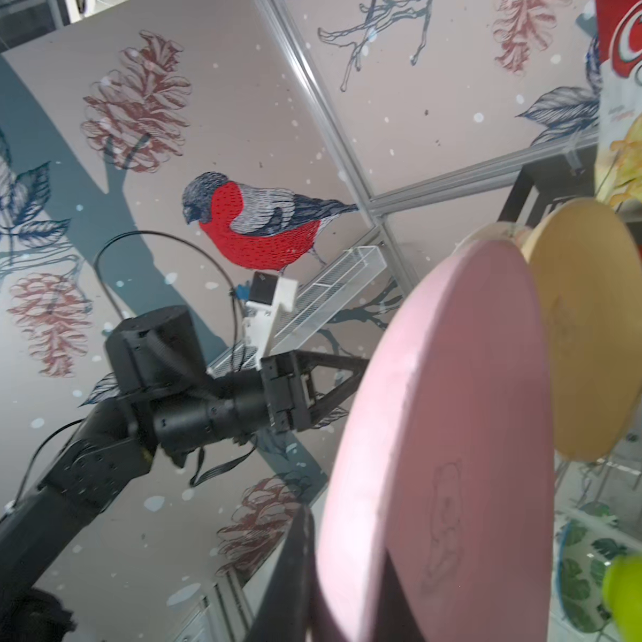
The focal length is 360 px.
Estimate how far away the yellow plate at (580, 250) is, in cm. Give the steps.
True span ≈ 19.6 cm
Opposite edges: (573, 200), (613, 444)
Apparent span = sqrt((613 - 573)^2 + (444 - 200)^2) = 247 px
Depth = focal length * true span / apparent span = 360 * 19.6 / 247 = 28.6 cm
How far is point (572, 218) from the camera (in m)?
0.29
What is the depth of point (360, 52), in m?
0.67
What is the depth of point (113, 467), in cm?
31.2
